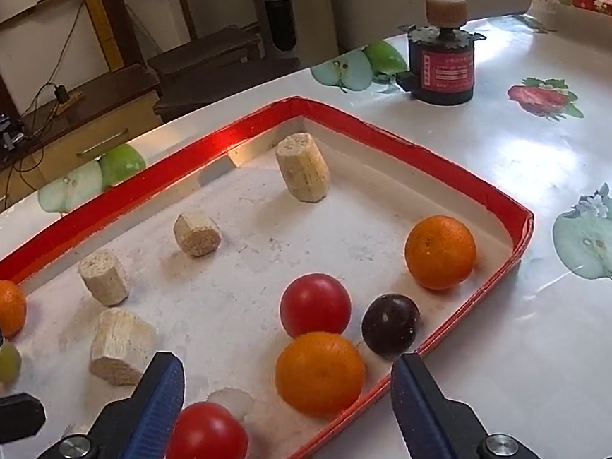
What does the orange near (322,373) measure across?
roughly 3.5 centimetres
Which is more close to camera, the orange near (322,373) or the chunk near (122,350)?
Looks like the orange.
what depth is the red tomato near (208,446) at
I'd say 14.6 centimetres.
